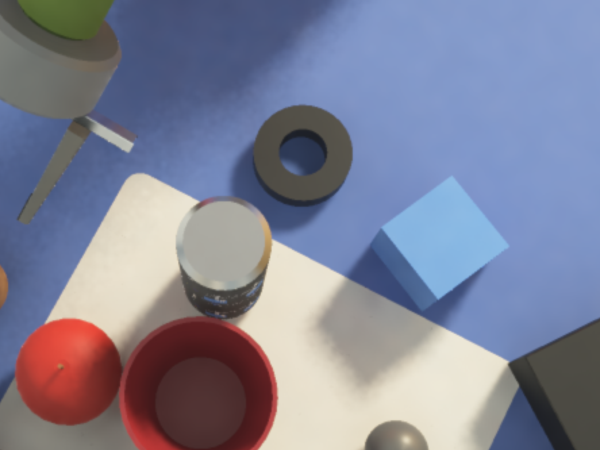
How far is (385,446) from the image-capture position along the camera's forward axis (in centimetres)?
69.3

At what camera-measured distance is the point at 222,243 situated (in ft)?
2.01

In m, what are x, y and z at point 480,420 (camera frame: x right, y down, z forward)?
(0.114, 0.125, 0.738)

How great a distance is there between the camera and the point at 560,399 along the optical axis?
2.295ft

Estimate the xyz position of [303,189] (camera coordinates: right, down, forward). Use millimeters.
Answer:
(2, -23, 742)

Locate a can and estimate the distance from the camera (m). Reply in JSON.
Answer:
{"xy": [223, 256], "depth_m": 0.612}

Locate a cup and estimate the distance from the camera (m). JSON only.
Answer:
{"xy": [197, 396], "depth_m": 0.724}

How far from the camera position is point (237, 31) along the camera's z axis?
0.78m

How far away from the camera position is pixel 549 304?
75.7 centimetres

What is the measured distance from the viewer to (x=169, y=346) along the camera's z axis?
0.69 m

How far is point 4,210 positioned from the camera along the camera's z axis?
0.74m

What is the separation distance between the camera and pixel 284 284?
2.451 ft
